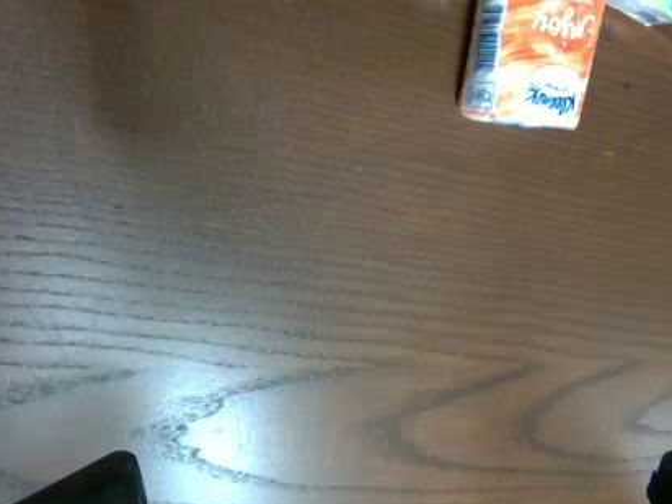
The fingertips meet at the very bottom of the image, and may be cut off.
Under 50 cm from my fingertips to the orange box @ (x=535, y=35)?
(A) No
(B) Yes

B

